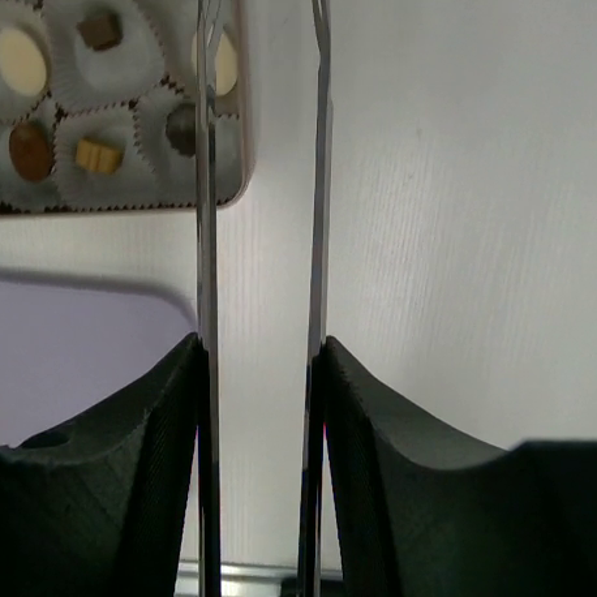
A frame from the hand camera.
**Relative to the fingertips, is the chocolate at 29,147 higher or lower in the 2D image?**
In the 2D image, the chocolate at 29,147 appears higher than the fingertips.

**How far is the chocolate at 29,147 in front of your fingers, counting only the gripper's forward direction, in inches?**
Around 8 inches to go.

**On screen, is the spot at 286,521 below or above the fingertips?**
The spot at 286,521 appears below the fingertips in the photo.

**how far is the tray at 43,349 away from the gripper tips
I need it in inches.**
12 inches from the fingertips.

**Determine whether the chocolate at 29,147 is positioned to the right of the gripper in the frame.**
no

